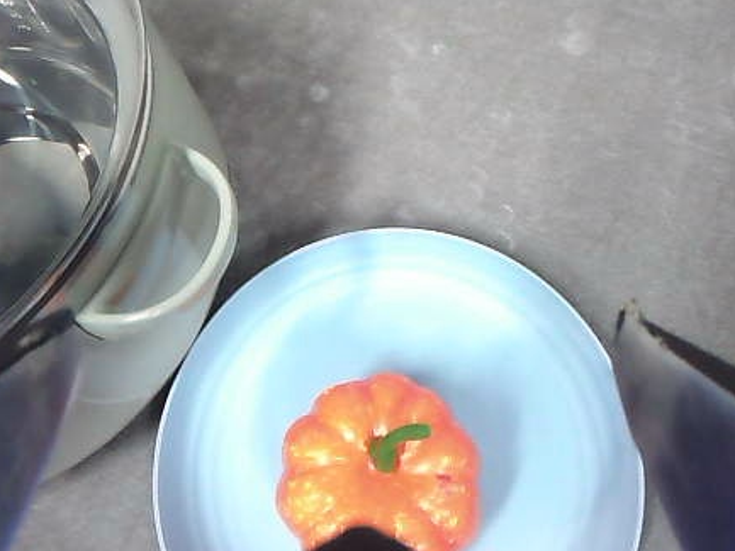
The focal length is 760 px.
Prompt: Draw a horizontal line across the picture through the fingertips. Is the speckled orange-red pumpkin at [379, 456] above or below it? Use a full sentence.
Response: The speckled orange-red pumpkin at [379, 456] appears below the fingertips in the picture.

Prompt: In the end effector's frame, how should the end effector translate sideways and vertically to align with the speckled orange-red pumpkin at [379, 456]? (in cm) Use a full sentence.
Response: The sideways and vertical offset from the gripper's axis to the speckled orange-red pumpkin at [379, 456] is 1.1 cm right and 12.2 cm down.

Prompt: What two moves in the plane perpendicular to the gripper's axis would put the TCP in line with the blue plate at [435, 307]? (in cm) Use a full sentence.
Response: The sideways and vertical offset from the gripper's axis to the blue plate at [435, 307] is 4.1 cm right and 11.4 cm down.

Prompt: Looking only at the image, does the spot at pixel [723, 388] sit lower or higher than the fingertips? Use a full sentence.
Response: The spot at pixel [723, 388] is lower in the image.

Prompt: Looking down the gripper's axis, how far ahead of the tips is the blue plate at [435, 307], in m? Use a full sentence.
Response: Along where the gripper points, the separation between its tips and the blue plate at [435, 307] is 0.200 m.

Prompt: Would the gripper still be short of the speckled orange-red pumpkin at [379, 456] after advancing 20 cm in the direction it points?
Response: no

